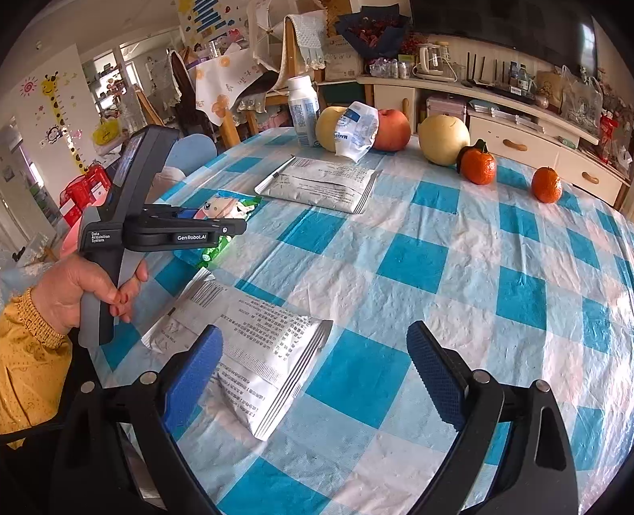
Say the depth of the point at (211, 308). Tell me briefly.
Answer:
In this image, the depth of the point at (211, 308) is roughly 17.8 centimeters.
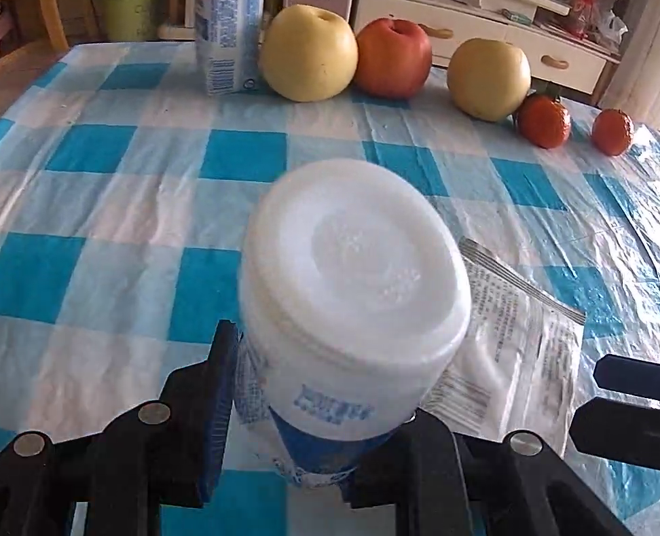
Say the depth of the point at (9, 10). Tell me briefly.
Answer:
In this image, the depth of the point at (9, 10) is roughly 110.0 centimeters.
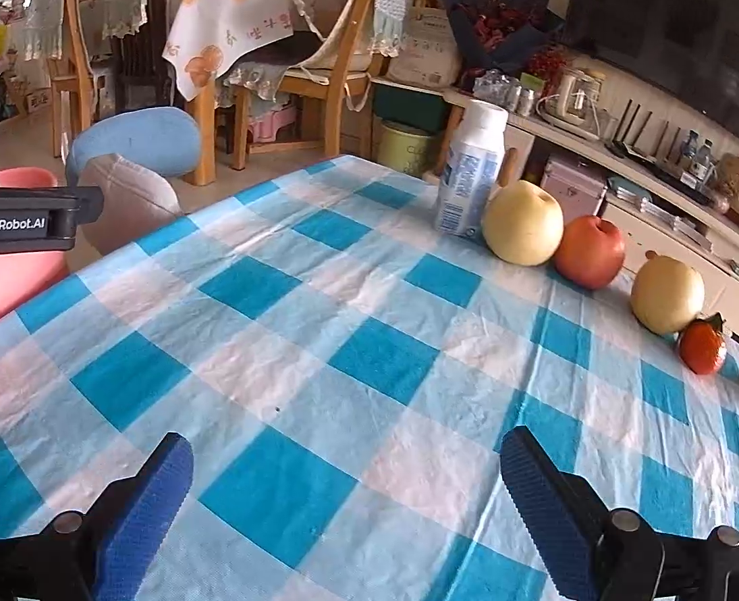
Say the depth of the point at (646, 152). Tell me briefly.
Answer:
In this image, the depth of the point at (646, 152) is roughly 128.8 centimeters.
